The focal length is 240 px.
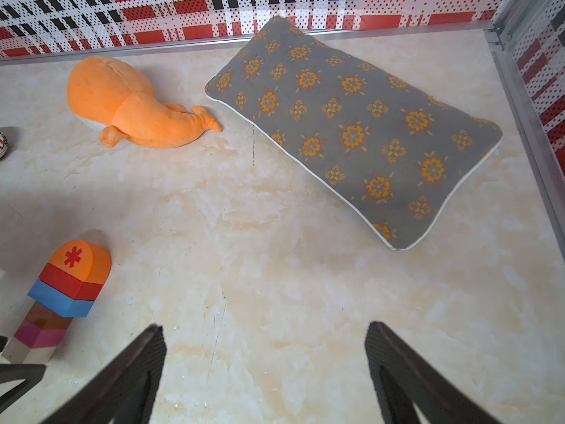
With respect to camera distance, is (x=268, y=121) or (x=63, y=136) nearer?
(x=268, y=121)

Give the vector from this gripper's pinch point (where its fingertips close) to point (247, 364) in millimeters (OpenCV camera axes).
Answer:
(-31, 102, 157)

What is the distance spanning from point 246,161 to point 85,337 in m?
0.293

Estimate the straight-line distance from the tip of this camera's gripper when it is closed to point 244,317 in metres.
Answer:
0.188

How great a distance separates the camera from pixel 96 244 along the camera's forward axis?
0.314m

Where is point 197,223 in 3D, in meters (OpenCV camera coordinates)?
(-0.117, 0.014, 0.315)

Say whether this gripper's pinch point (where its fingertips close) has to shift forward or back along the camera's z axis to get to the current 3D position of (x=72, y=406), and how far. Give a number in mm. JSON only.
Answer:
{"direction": "back", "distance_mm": 40}

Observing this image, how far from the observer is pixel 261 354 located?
0.837ft

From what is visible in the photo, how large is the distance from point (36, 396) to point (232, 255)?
0.268 m

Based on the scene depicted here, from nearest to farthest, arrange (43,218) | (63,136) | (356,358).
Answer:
(356,358) < (43,218) < (63,136)

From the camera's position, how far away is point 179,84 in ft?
1.359

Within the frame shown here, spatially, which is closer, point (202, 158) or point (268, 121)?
point (268, 121)

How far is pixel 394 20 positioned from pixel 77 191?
607 mm

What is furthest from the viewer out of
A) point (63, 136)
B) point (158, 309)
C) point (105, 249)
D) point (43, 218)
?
point (63, 136)

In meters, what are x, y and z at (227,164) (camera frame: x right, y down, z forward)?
(-0.082, -0.066, 0.346)

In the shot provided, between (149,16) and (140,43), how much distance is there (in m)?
0.069

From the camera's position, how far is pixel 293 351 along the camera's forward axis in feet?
0.835

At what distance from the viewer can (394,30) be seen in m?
0.446

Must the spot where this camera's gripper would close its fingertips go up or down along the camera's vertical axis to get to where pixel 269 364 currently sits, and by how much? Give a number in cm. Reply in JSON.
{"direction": "down", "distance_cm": 10.0}

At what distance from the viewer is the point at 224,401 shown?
24.1 cm

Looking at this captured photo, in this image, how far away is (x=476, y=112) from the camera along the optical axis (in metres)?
0.343

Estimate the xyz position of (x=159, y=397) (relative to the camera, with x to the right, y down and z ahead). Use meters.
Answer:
(-0.132, 0.184, 0.245)

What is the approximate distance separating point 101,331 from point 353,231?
32.8 cm

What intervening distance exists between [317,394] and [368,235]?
0.546ft

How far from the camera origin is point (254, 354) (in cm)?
25.5

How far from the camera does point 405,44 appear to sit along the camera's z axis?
404mm
